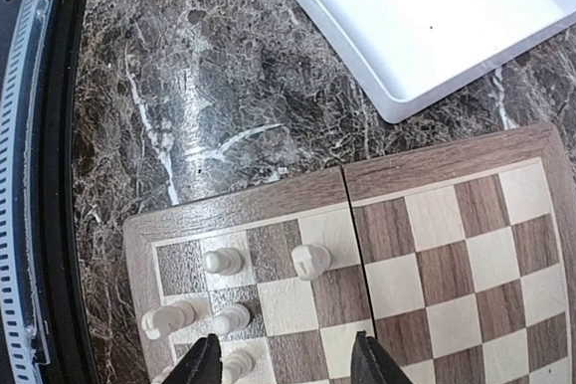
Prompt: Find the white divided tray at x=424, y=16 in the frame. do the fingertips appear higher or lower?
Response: lower

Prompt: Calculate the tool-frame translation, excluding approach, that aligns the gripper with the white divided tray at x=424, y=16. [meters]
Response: right 0.100, up 0.103

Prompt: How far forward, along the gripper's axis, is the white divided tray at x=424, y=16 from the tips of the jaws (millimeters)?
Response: 184

